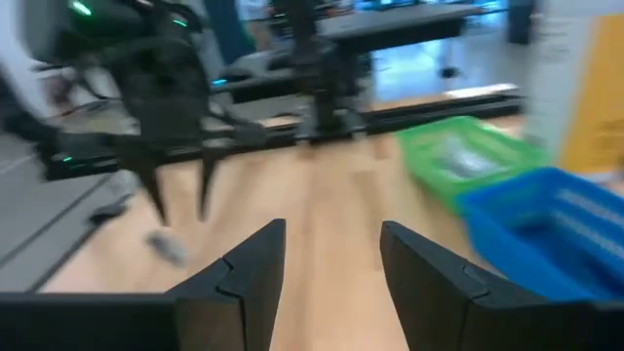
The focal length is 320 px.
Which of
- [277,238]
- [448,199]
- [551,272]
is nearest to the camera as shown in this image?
[277,238]

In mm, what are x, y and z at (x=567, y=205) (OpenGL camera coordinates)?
(249, -27, -301)

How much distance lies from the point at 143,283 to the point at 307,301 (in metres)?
0.20

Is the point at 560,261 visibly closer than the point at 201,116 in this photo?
No

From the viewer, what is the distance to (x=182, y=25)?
0.925 feet

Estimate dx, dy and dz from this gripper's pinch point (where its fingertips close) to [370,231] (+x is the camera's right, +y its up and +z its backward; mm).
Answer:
(61, -44, -256)

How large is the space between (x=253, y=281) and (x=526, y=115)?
0.44 meters

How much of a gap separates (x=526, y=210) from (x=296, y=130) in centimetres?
41.2

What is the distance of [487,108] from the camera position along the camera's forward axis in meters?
0.57

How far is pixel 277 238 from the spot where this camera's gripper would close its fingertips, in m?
0.03

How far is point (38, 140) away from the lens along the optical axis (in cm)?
60.4

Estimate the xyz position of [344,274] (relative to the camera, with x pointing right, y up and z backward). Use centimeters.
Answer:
(3.5, -9.7, -31.6)

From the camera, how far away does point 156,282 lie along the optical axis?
35.4 centimetres

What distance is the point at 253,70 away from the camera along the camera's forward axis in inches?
37.50

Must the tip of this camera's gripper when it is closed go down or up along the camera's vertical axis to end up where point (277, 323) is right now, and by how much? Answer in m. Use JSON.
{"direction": "down", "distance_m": 0.111}

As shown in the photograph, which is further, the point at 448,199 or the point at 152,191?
the point at 448,199

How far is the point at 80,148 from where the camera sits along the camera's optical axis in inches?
10.54

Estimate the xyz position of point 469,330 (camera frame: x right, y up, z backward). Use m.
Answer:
(0.030, -0.028, -0.058)

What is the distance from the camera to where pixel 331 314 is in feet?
0.92

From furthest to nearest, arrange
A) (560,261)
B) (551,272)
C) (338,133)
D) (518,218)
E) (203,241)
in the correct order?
1. (338,133)
2. (203,241)
3. (518,218)
4. (560,261)
5. (551,272)

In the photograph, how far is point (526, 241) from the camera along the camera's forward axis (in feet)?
1.00

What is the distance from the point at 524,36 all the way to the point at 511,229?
14.308ft

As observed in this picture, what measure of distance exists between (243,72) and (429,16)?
547mm

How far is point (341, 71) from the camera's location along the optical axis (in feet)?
1.82

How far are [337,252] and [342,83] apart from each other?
1.097 feet

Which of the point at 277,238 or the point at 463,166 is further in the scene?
the point at 463,166

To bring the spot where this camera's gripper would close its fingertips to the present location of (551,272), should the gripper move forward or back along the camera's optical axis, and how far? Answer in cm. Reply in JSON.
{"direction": "forward", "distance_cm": 10.6}
